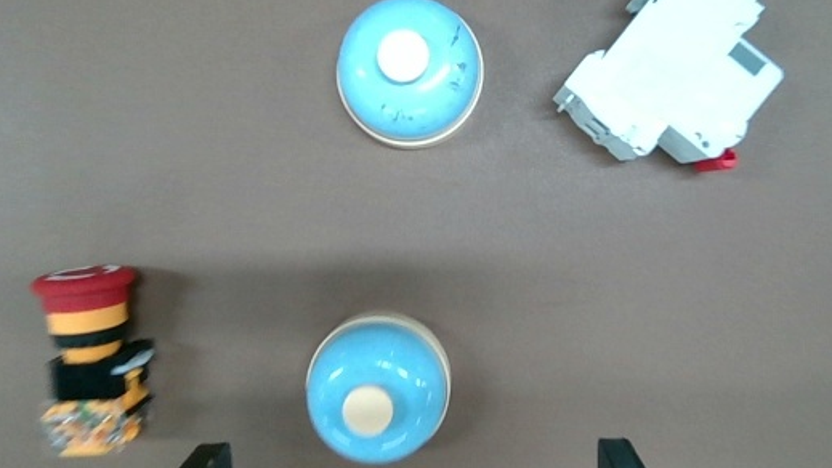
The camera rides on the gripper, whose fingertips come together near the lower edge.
Question: For a straight-on approach to the white circuit breaker, what lateral and vertical repositioning does the gripper need first? (Unit: centimetres) Positive means right and up.
Answer: 10.0, 10.5

Question: Along the gripper's axis, how far is the white circuit breaker ahead of the jaws? (Unit: centimetres)
Answer: 9.1

